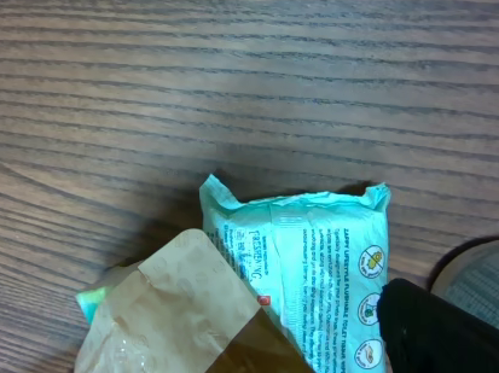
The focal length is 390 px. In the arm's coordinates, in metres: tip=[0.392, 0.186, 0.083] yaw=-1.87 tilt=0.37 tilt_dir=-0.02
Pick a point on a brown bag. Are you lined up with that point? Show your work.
Brown bag: pixel (174, 313)
Spot straight below the gripper: (209, 235)
Error right in the picture ≈ -0.012 m
Error up in the picture ≈ -0.027 m
Picture right, in the arm's axes = (cos(yaw), sin(yaw)) = (cos(-1.87), sin(-1.87)) = (-0.295, -0.956)
Picture up, in the arm's axes = (-sin(yaw), cos(yaw)) = (0.956, -0.295)
Move = error right * picture right + error up * picture up = -0.012 * (-0.295, -0.956) + (-0.027) * (0.956, -0.295) = (-0.022, 0.019) m
Target = tip + move = (0.392, 0.186) + (-0.022, 0.019) = (0.370, 0.205) m
Distance to move = sqrt((-0.022)^2 + 0.019^2) = 0.029 m
Lined up (within 0.02 m)? 0.029 >= 0.02, so no
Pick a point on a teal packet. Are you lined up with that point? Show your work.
Teal packet: pixel (318, 254)
Spot straight below the gripper: (209, 235)
Error right in the picture ≈ 0.041 m
Error up in the picture ≈ -0.006 m
Picture right, in the arm's axes = (cos(yaw), sin(yaw)) = (cos(-1.87), sin(-1.87)) = (-0.295, -0.956)
Picture up, in the arm's axes = (-sin(yaw), cos(yaw)) = (0.956, -0.295)
Move = error right * picture right + error up * picture up = 0.041 * (-0.295, -0.956) + (-0.006) * (0.956, -0.295) = (-0.018, -0.037) m
Target = tip + move = (0.392, 0.186) + (-0.018, -0.037) = (0.374, 0.149) m
Distance to move = sqrt((-0.018)^2 + (-0.037)^2) = 0.041 m
Lined up (within 0.02 m)? 0.041 >= 0.02, so no
